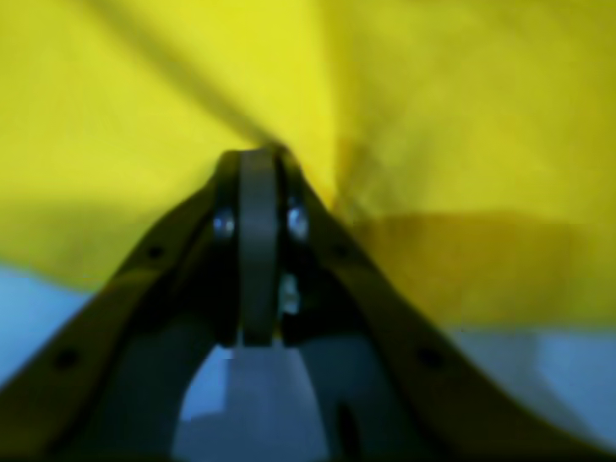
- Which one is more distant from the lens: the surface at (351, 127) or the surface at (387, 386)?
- the surface at (351, 127)
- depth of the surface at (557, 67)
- 13.0 cm
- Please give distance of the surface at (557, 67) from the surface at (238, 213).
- 9.7 cm
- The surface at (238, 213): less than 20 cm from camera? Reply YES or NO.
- YES
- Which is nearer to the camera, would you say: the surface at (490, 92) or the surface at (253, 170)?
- the surface at (253, 170)
